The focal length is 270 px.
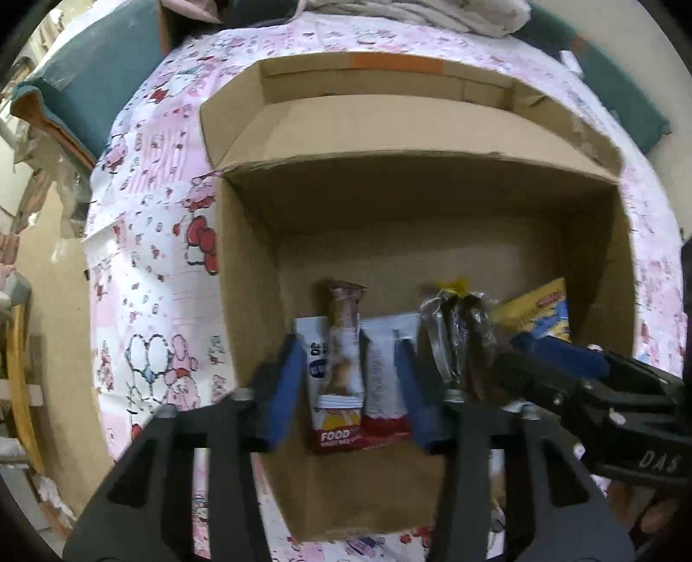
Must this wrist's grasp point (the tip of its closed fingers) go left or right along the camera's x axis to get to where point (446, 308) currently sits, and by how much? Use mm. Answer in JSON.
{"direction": "right", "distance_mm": 72}

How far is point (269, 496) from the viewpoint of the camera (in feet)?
0.516

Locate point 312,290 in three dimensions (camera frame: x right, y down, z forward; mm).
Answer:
(-26, 10, 190)

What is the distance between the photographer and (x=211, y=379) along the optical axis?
187 millimetres

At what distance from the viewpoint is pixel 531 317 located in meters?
0.181

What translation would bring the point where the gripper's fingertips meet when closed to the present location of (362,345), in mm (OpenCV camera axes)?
(10, 13, 50)

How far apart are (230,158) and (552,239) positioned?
282 millimetres

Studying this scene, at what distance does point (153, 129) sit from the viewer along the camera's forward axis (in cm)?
25.5

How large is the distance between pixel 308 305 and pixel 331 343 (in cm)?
3.2

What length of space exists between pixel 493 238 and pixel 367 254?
115 mm

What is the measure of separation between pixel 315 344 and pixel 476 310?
0.393ft

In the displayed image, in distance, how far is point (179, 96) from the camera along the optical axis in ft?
0.896

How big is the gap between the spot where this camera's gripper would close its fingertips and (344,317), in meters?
0.051

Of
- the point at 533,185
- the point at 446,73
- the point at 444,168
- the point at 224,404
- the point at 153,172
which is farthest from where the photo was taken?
the point at 153,172

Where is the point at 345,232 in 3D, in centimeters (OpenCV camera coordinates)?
(-0.2, -3.3, 19.5)

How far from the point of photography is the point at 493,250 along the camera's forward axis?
207mm

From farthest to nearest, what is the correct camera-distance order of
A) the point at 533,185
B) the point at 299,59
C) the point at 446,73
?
the point at 446,73, the point at 299,59, the point at 533,185

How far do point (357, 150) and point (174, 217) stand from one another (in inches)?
8.57

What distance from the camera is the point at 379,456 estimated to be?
176 mm

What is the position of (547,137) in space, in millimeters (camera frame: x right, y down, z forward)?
(166, -117, 152)

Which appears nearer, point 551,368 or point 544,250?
point 551,368

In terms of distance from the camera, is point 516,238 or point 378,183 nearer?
point 378,183

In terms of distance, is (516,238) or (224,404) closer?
(224,404)

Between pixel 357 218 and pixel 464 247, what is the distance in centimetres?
9.6

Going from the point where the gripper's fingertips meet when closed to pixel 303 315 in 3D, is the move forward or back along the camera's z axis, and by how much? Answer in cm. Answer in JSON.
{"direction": "forward", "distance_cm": 5.7}

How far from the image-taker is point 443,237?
0.202m

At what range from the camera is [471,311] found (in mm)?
181
